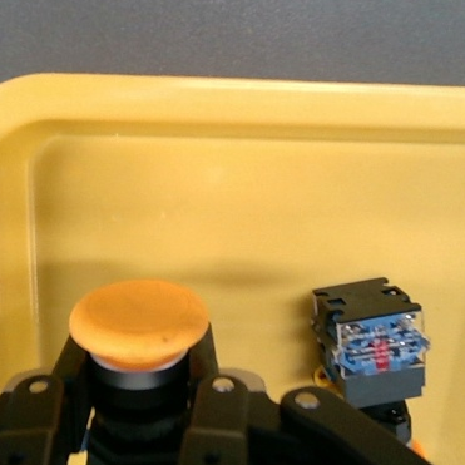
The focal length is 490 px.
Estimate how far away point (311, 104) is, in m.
0.16
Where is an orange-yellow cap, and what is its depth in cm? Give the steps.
Position in the image: (139, 325)
Edge pixels: (69, 325), (208, 325)
Apparent span = 208 - 69 = 139 px
Real span: about 3.9 cm
Depth = focal length * real span / apparent span = 490 * 3.9 / 139 = 13.7 cm
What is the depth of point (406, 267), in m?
0.21
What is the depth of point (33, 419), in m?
0.10
